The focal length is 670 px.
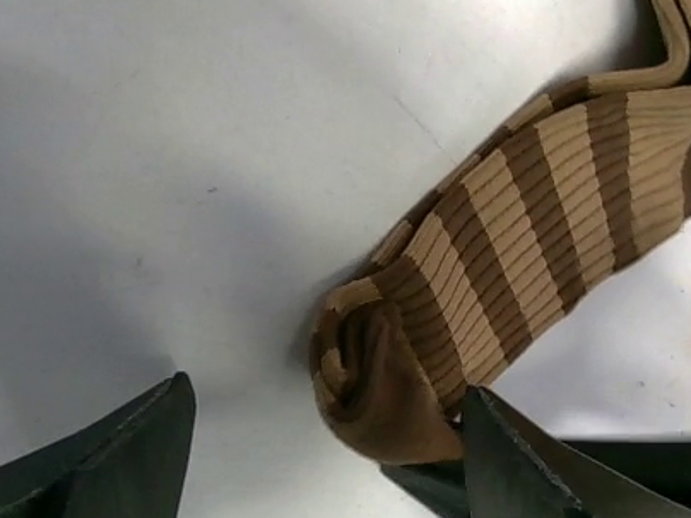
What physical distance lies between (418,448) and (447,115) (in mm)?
90

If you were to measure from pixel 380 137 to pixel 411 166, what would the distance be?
0.013 meters

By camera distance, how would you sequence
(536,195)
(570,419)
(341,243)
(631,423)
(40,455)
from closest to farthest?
(40,455) → (341,243) → (536,195) → (570,419) → (631,423)

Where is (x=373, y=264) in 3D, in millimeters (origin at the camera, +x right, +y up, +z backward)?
(7, -2, -174)

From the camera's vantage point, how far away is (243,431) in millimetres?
177

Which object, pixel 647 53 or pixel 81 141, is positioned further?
pixel 647 53

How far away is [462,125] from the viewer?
0.561 feet

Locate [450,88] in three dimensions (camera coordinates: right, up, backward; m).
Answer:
(0.025, 0.041, -0.164)

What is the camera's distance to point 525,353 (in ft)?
0.764

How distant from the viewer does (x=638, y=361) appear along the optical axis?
0.284 meters

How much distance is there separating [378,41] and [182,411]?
8.9 centimetres

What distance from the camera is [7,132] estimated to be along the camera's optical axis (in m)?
0.116

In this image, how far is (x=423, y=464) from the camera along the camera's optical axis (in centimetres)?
19.3

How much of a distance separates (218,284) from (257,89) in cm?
4.4

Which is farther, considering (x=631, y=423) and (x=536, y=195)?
(x=631, y=423)

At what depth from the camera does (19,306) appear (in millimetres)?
129

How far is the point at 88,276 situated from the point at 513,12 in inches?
4.51

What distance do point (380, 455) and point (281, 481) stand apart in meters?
0.034

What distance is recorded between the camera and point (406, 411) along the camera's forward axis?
0.180 m

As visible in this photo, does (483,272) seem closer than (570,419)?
Yes

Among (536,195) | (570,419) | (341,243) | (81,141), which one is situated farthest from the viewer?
(570,419)

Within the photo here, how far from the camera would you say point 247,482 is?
0.187 metres

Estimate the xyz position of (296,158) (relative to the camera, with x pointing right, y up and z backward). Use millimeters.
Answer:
(-11, 22, -149)
